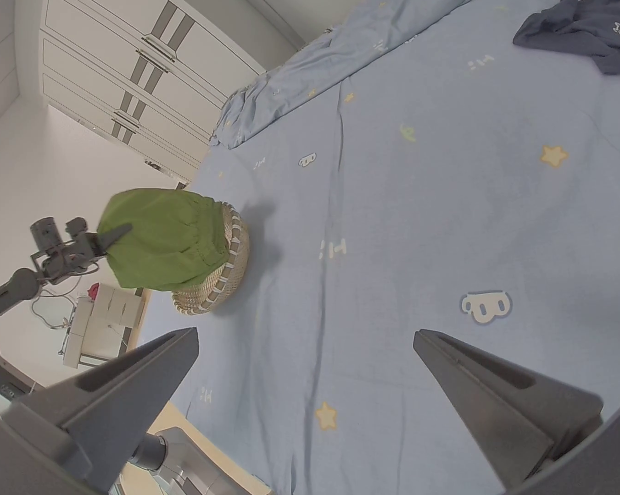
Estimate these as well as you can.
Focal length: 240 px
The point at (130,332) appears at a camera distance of 2.625 m.
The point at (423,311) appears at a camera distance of 0.256 m.
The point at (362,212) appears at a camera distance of 0.365 m.
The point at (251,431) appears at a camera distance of 0.338 m.
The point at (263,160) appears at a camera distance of 0.675 m.
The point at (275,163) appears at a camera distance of 0.614 m.
